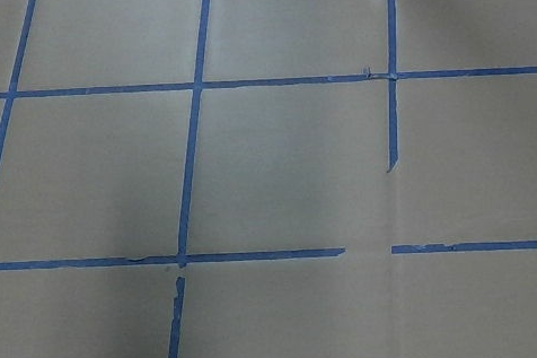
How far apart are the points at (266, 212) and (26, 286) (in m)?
0.283
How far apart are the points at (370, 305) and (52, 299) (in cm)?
35.6
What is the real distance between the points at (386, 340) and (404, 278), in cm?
7.4
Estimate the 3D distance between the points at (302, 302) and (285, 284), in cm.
2.9
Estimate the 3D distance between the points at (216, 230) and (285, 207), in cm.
8.5
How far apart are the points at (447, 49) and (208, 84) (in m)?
0.305
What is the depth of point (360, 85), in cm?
98.3
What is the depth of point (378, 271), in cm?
87.2
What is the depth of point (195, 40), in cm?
102.6
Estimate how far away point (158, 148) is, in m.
0.954
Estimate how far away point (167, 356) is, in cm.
84.4
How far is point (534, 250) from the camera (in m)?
0.870
